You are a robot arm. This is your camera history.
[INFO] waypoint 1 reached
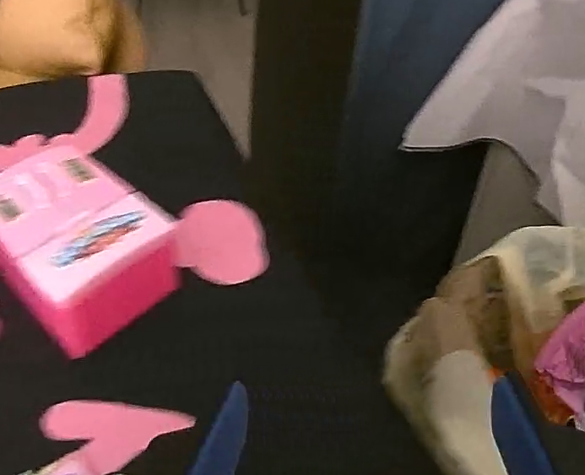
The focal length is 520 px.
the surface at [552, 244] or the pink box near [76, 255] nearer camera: the pink box near [76, 255]
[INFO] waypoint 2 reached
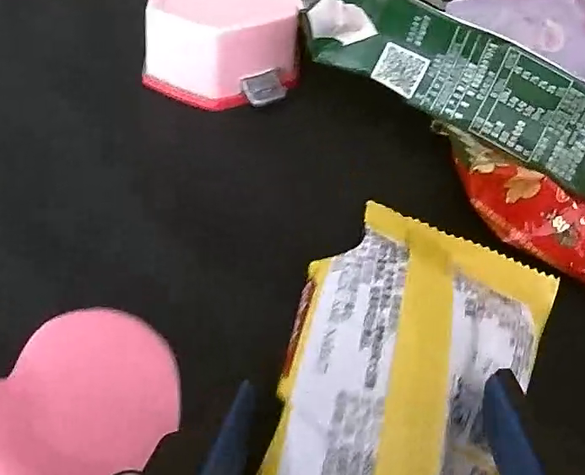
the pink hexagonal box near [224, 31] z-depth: 17.0 cm
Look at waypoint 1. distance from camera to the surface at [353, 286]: 64.1 cm
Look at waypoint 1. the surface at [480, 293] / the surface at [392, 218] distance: 30.1 cm
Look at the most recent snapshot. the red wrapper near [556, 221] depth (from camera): 14.3 cm
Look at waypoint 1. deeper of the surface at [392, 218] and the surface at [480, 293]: the surface at [392, 218]
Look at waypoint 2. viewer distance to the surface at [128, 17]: 22.5 cm
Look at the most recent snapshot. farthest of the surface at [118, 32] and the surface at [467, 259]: the surface at [118, 32]
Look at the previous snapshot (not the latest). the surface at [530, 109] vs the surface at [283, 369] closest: the surface at [283, 369]
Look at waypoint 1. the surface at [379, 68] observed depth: 45.2 cm
